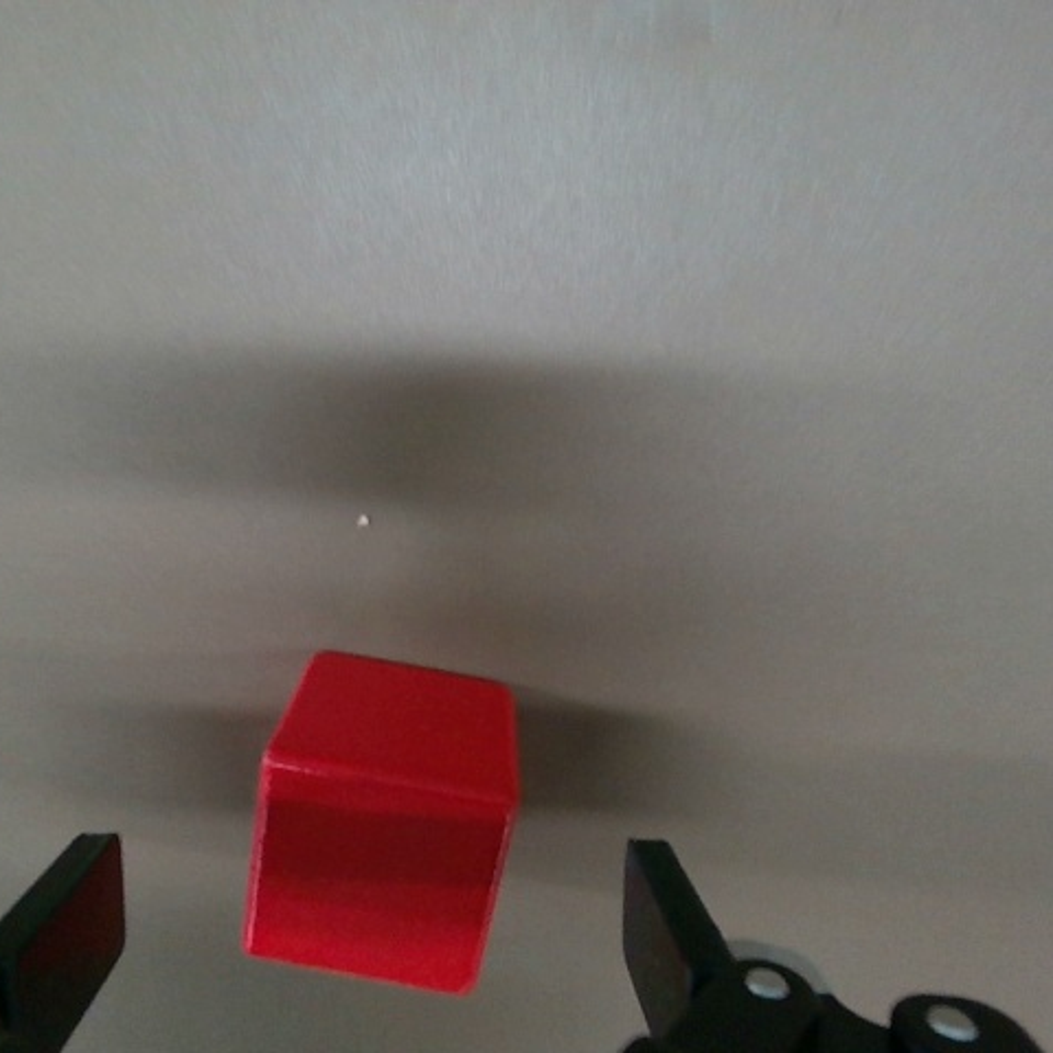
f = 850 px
Prompt: What's the minimum gripper opening that fits around the red block, in centimeters? Round it. Number only.
Response: 5

Prompt: Where along the depth axis is the red block, counting from the camera, in centimeters? Round it. Number only.
Response: 16

